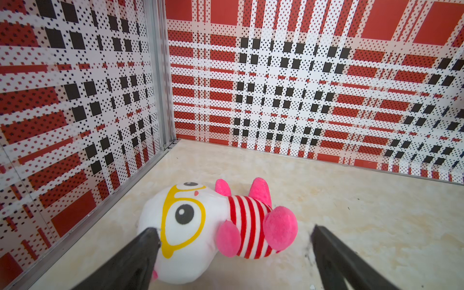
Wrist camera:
is the plush toy near (190,226) on the gripper's right side no
Teleop check — nudging the hand 80 mm forward, would it still be short of the plush toy near (190,226)? no
